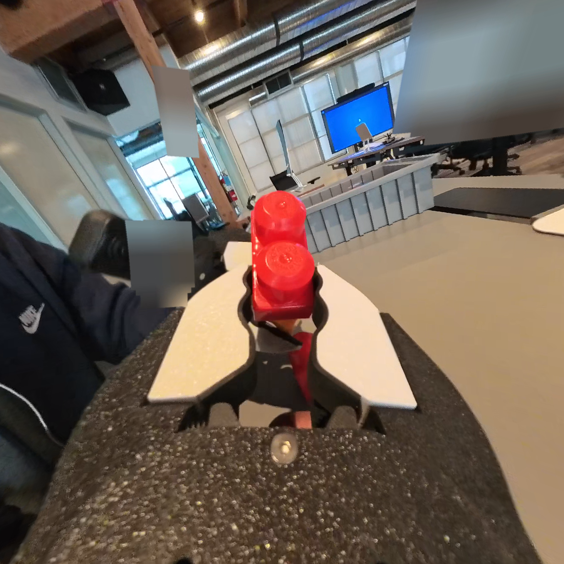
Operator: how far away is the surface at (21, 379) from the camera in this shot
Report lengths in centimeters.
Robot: approximately 24.9 centimetres
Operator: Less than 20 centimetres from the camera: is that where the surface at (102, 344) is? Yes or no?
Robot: no
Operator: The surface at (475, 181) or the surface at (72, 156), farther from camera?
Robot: the surface at (72, 156)
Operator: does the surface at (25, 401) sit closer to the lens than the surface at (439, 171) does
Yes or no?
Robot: yes
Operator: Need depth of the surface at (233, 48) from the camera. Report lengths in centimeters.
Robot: approximately 375.3 centimetres
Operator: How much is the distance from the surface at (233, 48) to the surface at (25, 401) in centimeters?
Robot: approximately 521.3 centimetres
